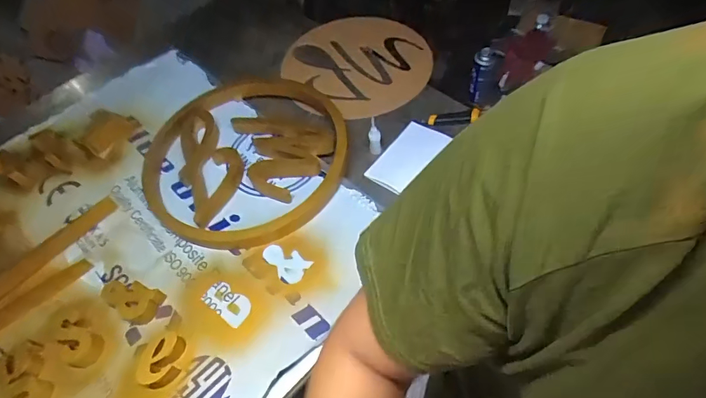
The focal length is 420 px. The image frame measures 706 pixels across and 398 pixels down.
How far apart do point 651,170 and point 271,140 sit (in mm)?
910

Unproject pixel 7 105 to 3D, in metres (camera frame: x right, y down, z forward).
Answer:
(-1.396, -0.376, 1.693)

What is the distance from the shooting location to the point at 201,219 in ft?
3.131

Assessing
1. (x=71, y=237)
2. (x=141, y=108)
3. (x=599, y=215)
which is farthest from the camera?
(x=141, y=108)

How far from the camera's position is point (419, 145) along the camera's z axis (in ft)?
3.420

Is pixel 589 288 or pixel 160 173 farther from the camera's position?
pixel 160 173

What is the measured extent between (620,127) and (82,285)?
40.48 inches

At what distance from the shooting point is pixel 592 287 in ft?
0.617

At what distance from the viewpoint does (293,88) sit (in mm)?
1121

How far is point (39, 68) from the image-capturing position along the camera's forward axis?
1.686 m

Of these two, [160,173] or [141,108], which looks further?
[141,108]

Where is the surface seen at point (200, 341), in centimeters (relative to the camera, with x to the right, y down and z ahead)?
(-29.3, 27.4, 80.5)

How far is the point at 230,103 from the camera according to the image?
1131 millimetres

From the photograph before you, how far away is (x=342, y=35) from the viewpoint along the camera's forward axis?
1309 millimetres

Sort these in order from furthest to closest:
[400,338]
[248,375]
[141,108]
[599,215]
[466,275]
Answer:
[141,108], [248,375], [400,338], [466,275], [599,215]

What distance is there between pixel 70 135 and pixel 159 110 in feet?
0.984

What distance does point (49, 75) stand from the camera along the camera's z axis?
1.718 m

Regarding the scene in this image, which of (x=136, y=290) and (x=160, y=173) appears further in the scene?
(x=160, y=173)

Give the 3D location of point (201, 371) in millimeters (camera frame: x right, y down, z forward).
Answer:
(-279, 318, 772)

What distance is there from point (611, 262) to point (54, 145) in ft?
4.303

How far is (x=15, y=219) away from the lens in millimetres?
998

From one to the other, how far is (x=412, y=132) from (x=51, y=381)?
91.2 centimetres

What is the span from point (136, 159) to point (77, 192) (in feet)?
0.515
